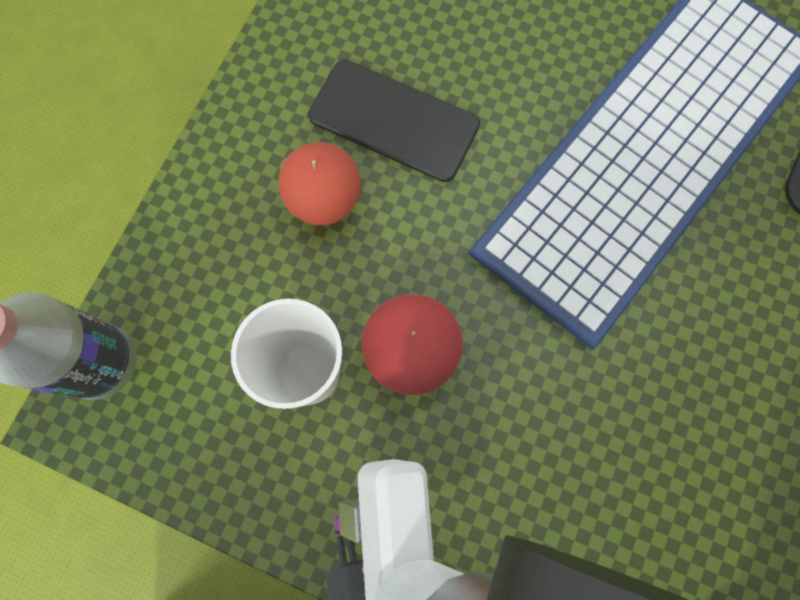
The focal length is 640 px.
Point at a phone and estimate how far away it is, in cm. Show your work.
Position in the image: (394, 120)
Endpoints: (322, 87), (466, 152)
Span in pixels = √((466 - 322)² + (152 - 87)²) = 158 px
True span ≈ 14.3 cm
Distance = focal length · true span / span in pixels = 640 · 14.3 / 158 = 57.9 cm
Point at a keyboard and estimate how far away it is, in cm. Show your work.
Position in the image: (641, 163)
Endpoints: (588, 109), (706, 200)
Span in pixels = √((706 - 588)² + (200 - 109)²) = 149 px
True span ≈ 12.8 cm
Distance = focal length · true span / span in pixels = 640 · 12.8 / 149 = 55.0 cm
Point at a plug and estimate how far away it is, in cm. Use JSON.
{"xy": [346, 575], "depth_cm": 37.6}
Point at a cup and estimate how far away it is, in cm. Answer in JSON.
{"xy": [287, 354], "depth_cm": 51.9}
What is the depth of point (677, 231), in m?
0.538
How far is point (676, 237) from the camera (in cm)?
53.7
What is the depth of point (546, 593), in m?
0.186
